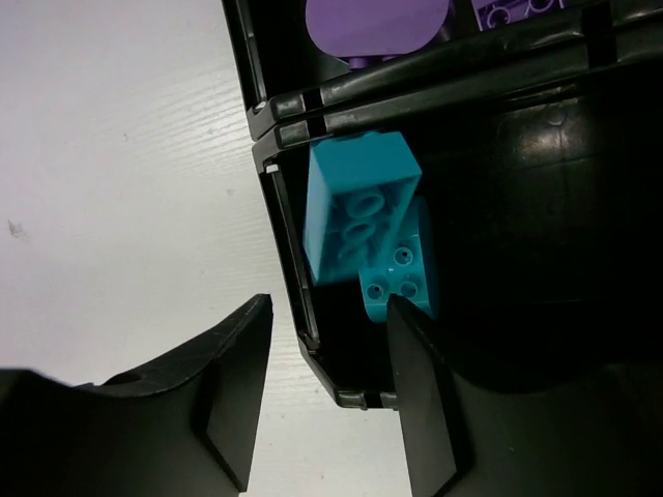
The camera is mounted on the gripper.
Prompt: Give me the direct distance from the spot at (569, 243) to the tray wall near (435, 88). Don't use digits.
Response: Five inches.

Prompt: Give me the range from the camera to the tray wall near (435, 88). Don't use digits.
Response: Five inches.

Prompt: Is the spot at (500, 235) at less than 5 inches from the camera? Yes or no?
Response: No.

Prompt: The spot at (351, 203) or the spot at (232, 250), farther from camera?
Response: The spot at (232, 250).

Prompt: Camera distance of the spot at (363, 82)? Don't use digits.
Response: Five inches.

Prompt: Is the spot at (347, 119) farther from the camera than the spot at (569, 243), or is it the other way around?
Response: The spot at (569, 243).

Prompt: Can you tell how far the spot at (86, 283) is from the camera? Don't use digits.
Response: Twelve inches.

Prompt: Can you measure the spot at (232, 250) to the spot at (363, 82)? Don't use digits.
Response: Six inches.

